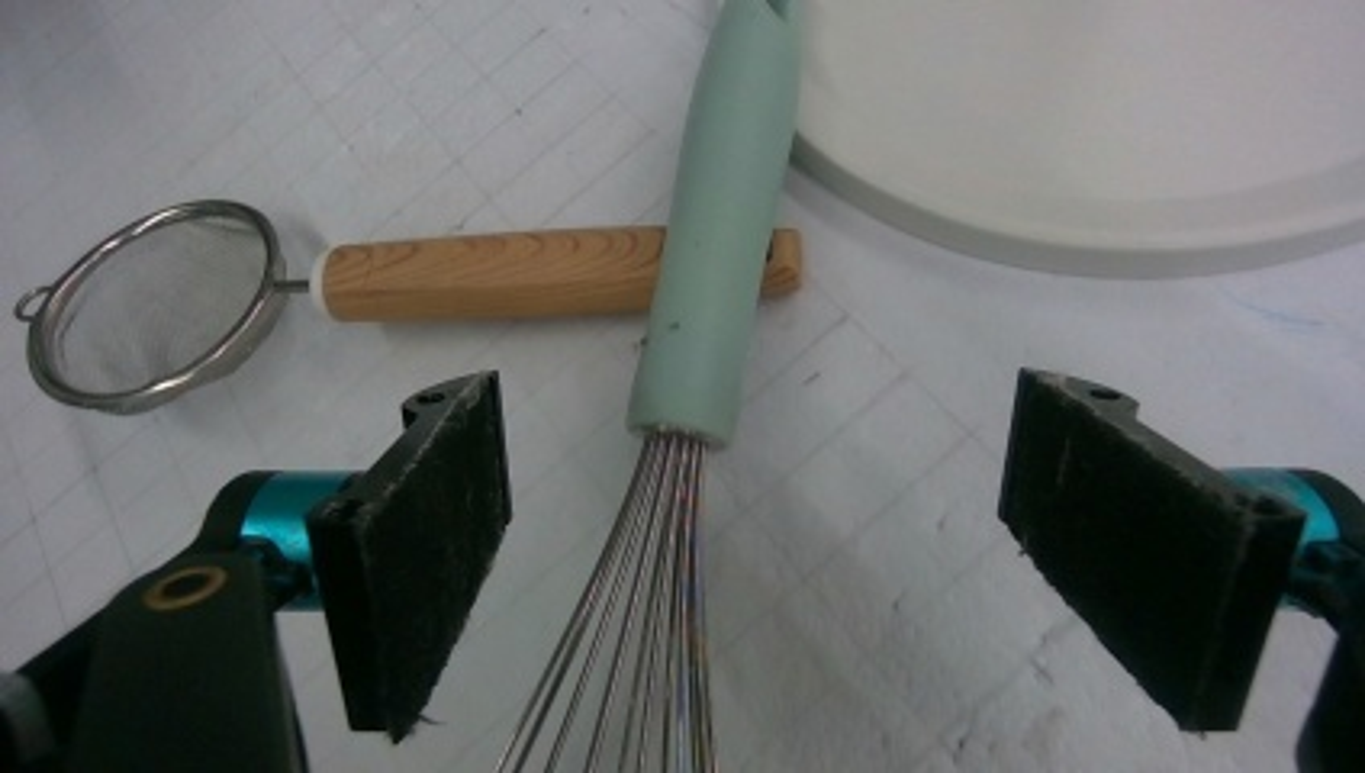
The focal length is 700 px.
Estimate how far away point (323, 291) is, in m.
0.175
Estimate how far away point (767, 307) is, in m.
0.172
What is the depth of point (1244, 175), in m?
0.143
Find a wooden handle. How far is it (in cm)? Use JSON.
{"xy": [539, 272], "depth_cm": 16.7}
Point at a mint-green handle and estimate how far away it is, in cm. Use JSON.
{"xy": [742, 114], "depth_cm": 15.2}
